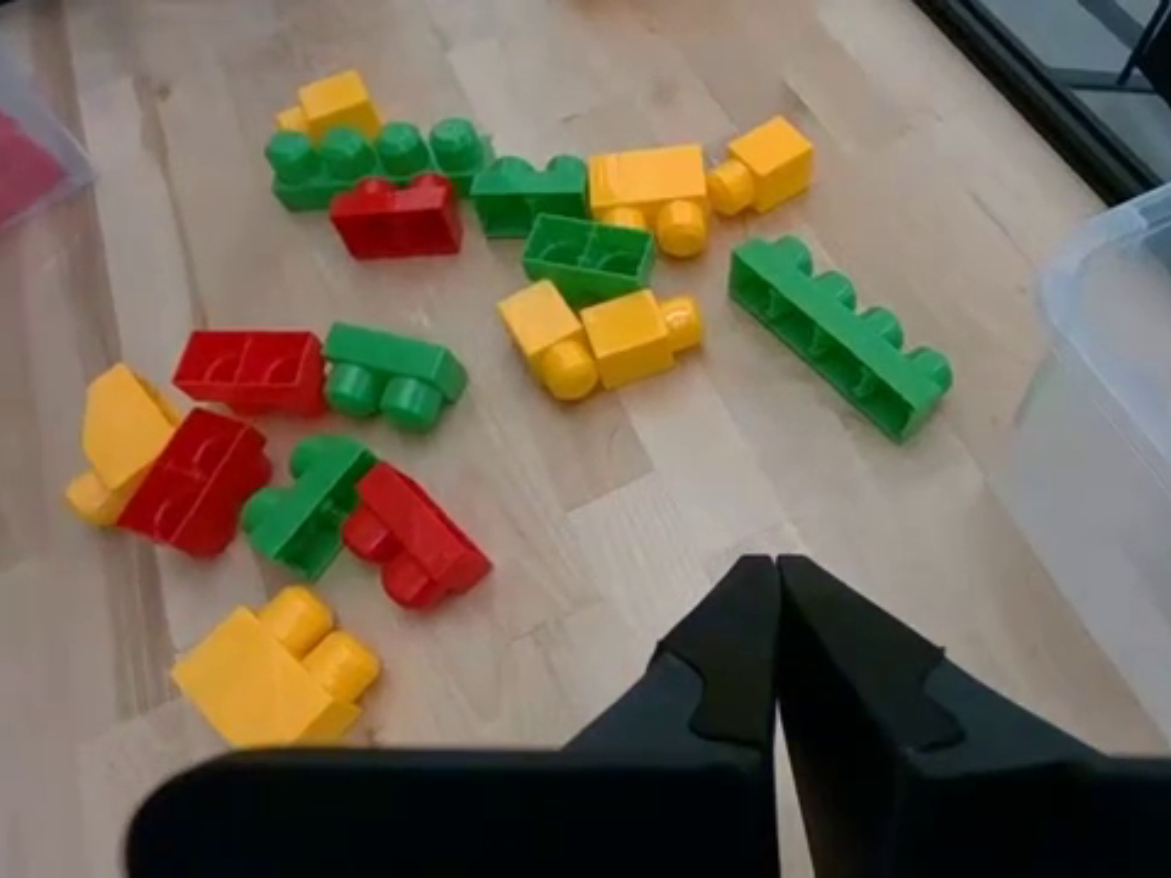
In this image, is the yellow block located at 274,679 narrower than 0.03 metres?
no
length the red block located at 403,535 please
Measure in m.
approximately 0.064 metres
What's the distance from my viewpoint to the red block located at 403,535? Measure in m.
approximately 0.344 metres
